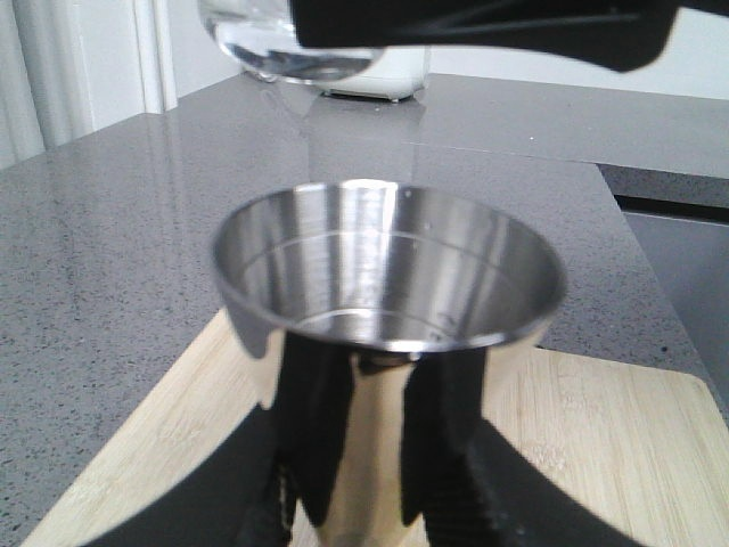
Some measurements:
the steel jigger near (x=387, y=275) distance to camera (metres) = 0.129
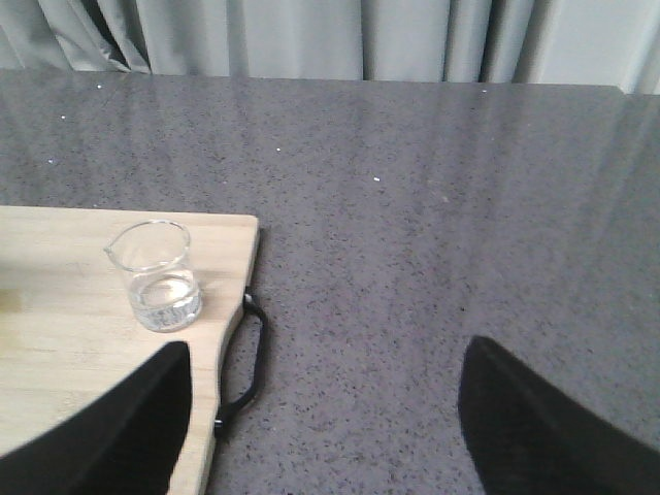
point (x=574, y=292) distance to camera (metres) = 0.399
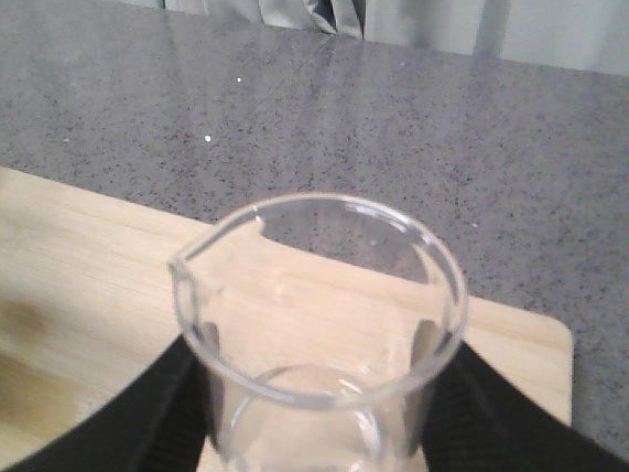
point (x=299, y=23) distance to camera (metres) = 0.538
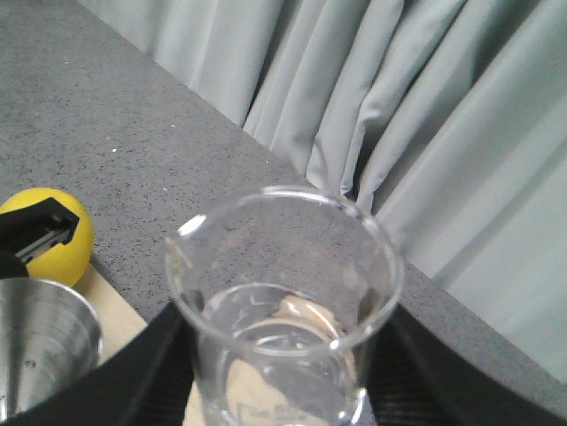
point (x=518, y=292) distance to camera (metres) = 0.507
